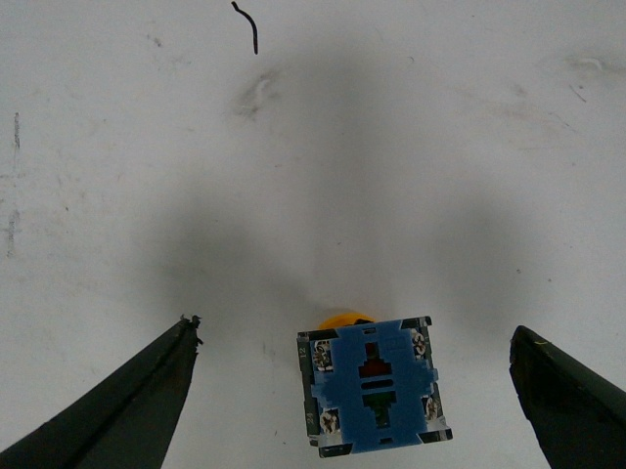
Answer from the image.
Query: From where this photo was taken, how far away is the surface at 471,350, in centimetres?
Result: ~17.1 centimetres.
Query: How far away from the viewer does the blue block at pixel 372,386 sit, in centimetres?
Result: ~9.8 centimetres.
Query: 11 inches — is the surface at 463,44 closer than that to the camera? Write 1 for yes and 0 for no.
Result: 1
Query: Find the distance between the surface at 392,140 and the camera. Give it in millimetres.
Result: ~194 millimetres.
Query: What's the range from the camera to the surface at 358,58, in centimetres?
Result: ~20.4 centimetres.
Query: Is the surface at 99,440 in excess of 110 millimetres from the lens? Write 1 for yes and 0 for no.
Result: 0
